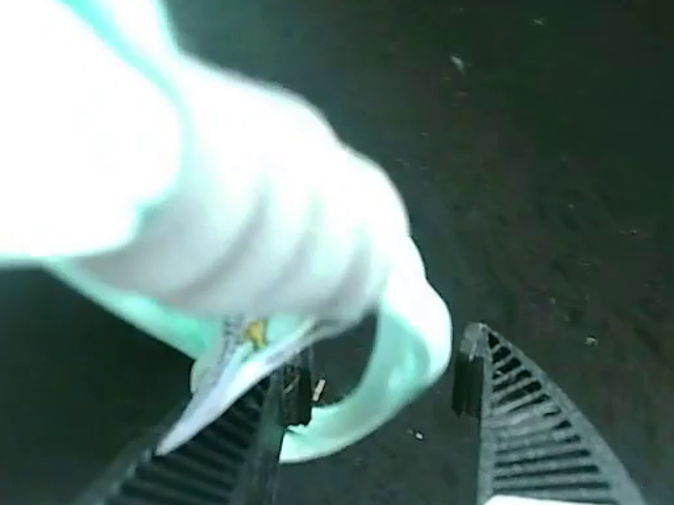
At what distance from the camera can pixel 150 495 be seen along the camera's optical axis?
84 millimetres

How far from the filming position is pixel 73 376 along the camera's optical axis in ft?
0.635

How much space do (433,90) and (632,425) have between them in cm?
16.9

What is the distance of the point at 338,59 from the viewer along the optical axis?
281 mm

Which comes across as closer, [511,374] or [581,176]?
[511,374]

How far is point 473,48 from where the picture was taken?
0.986 ft

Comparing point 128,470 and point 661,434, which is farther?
point 661,434

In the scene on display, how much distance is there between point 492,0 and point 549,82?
0.060m

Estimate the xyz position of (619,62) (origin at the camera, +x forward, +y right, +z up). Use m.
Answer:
(0.312, 0.150, 0.101)

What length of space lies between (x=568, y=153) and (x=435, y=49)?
0.083m

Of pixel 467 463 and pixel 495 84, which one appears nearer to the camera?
pixel 467 463

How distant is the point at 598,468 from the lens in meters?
0.087

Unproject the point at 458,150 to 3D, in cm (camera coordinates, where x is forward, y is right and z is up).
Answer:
(26.6, 5.5, 4.6)

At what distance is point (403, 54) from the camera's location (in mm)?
291

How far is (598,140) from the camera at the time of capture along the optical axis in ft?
0.925

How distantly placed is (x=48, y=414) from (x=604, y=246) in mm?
221

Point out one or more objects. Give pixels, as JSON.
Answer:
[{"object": "small white label", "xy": [231, 359]}]

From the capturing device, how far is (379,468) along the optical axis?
19.4 cm
